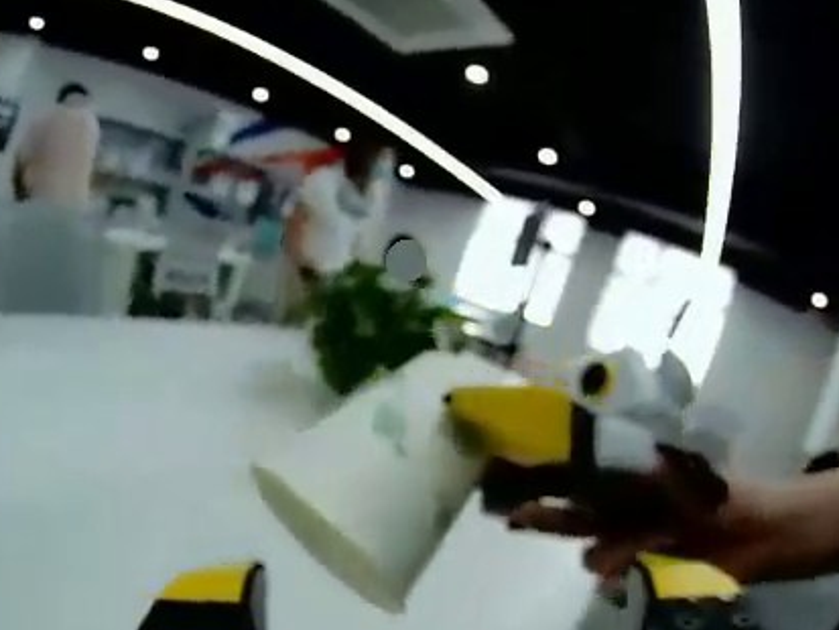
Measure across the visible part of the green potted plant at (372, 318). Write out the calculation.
Real span ≈ 26.7 cm
Edge pixels: (311, 344), (431, 294)
Span in the image = √((431 - 311)² + (344 - 294)²) = 130 px
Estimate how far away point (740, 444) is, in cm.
408.9
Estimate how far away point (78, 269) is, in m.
0.787
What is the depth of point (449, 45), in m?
1.991
